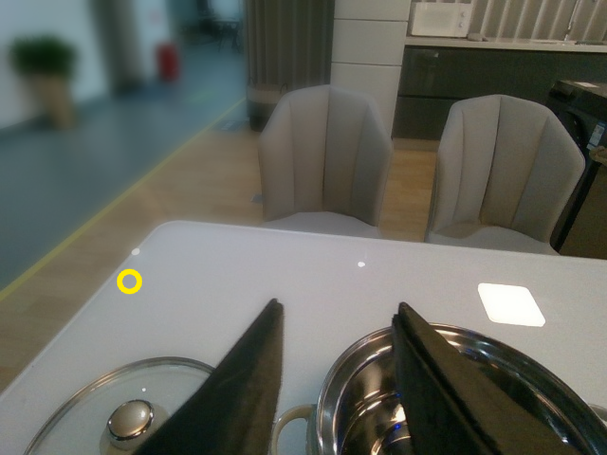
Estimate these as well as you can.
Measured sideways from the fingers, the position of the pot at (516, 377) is 0.193 meters to the right.
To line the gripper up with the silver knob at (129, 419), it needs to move 0.181 meters to the left.
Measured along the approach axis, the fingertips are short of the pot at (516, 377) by 0.160 meters.
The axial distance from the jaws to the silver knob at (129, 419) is 0.154 meters.
